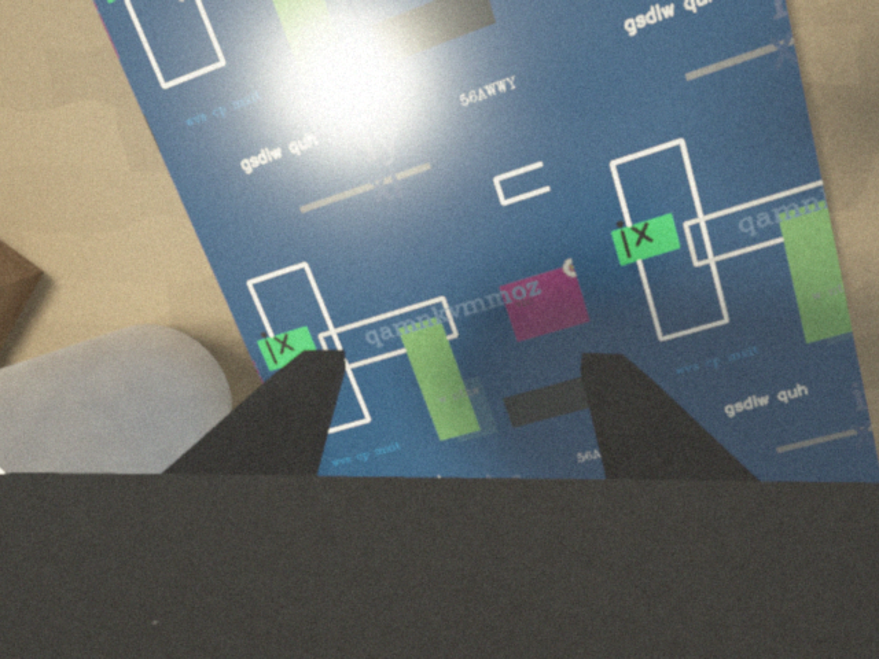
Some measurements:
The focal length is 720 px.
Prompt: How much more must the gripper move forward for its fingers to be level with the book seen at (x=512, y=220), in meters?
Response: 0.071m.

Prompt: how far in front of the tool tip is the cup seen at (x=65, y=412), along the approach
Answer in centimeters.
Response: 1.9cm.

